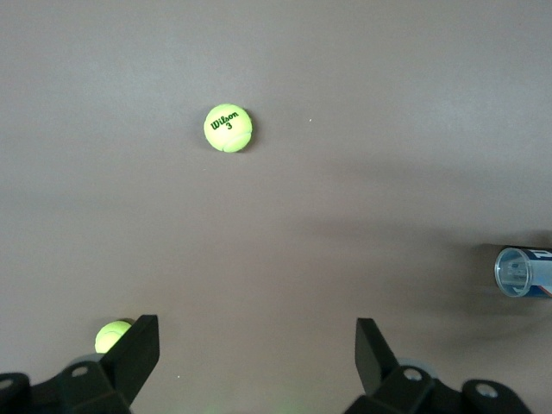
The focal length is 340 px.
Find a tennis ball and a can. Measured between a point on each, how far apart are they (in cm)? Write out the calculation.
Tennis ball: pixel (227, 127), depth ~ 46.0 cm
Can: pixel (522, 267), depth ~ 51.8 cm
Offset across the image ~ 49.6 cm
Depth offset = 51.8 - 46.0 = 5.8 cm
Total distance = sqrt(offset across the image**2 + depth offset**2) = sqrt(49.6**2 + 5.8**2) = 49.9 cm
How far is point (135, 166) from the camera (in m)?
0.54
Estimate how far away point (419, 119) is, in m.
0.51
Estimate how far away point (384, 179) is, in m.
0.53
